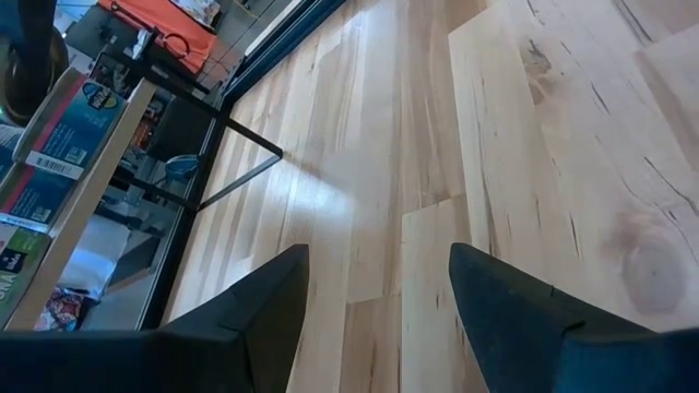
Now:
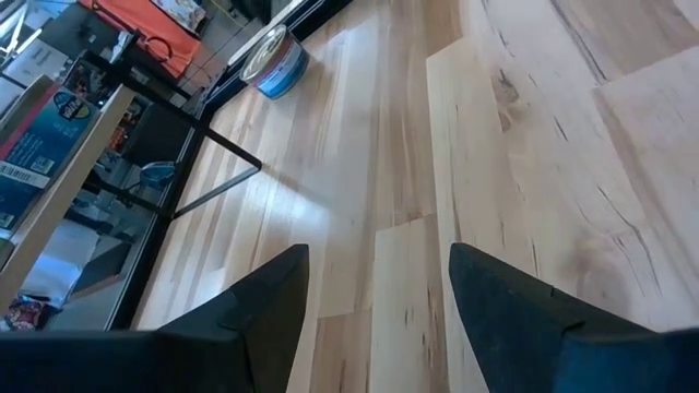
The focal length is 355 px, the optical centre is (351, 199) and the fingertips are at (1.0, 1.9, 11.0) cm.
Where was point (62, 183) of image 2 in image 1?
[94, 175]
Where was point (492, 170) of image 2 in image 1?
[524, 146]
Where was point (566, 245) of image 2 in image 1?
[609, 220]
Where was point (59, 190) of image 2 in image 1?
[91, 182]
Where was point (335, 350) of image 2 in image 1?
[365, 335]
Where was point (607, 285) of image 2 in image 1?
[658, 261]
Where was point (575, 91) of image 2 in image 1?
[614, 55]
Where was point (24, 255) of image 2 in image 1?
[60, 250]
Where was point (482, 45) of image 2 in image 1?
[508, 15]
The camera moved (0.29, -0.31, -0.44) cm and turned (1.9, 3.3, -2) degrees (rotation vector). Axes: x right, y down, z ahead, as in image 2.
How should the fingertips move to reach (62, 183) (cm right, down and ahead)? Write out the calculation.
In image 1: (94, 175)
Lens distortion: small
With the camera's turn undone = (94, 175) rotated by (-1.9, -3.3, 2) degrees = (63, 176)
Parallax in y = 176 - 183 = -7 px, too small to triangulate
Depth ~ 24.0 cm
Right of the camera ~ -19.8 cm
Down from the camera ~ -1.1 cm
Offset = (right, down, depth) - fingertips = (-19.8, -1.1, 24.0) - (1.0, 1.9, 11.0) = (-20.8, -3.0, 13.0) cm
Between the fingers? no
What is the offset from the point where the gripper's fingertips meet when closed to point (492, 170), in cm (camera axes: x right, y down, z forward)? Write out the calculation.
In image 1: (524, 146)
Lens distortion: small
With the camera's turn undone = (524, 146) rotated by (-1.9, -3.3, 2) degrees = (500, 165)
Parallax in x = 500 - 492 = 8 px, too small to triangulate
Depth ~ 19.2 cm
Right of the camera = (x - centre x) * depth / focal length = (492 - 351) * 19.2 / 355 = 7.6 cm
Down from the camera = (y - centre y) * depth / focal length = (170 - 199) * 19.2 / 355 = -1.6 cm
Offset = (right, down, depth) - fingertips = (7.6, -1.6, 19.2) - (1.0, 1.9, 11.0) = (6.6, -3.5, 8.2) cm
Between the fingers? no
